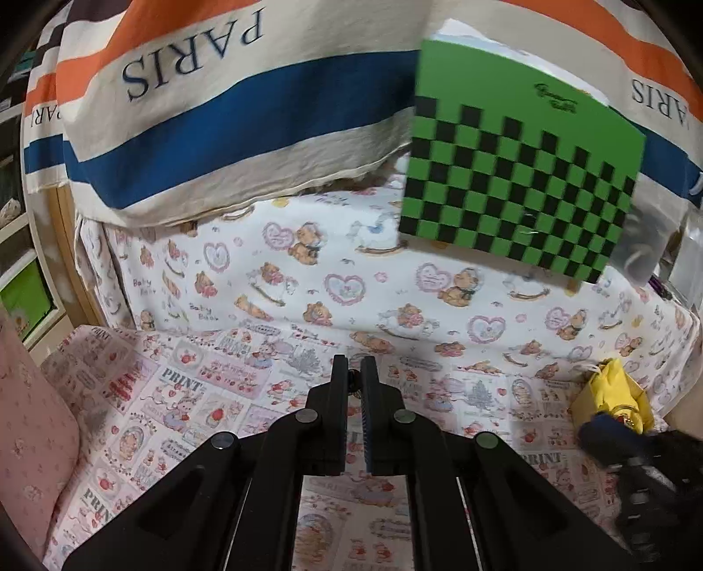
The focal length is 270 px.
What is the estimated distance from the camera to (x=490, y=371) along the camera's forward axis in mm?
254

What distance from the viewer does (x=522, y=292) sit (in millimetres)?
194

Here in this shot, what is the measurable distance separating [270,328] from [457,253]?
20.1 cm

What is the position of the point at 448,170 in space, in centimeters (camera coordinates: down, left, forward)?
(-7.3, -5.9, 14.2)

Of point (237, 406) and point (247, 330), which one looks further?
point (247, 330)

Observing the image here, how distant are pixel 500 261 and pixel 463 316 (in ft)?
0.191

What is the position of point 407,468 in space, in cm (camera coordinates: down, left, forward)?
(5.2, -1.7, 6.6)

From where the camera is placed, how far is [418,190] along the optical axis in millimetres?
155

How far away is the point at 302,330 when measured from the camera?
276 mm

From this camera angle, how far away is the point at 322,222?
8.19 inches

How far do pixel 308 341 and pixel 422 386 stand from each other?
0.124 metres

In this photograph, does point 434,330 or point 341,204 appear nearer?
point 341,204

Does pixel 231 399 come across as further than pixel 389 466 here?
Yes

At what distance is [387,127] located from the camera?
0.207 metres

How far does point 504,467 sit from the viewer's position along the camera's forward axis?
0.053m

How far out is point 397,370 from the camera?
9.84 inches

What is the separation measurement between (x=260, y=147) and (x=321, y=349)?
0.197m

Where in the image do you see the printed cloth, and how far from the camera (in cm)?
[184,395], 20.4 cm

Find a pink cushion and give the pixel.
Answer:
[31, 417]
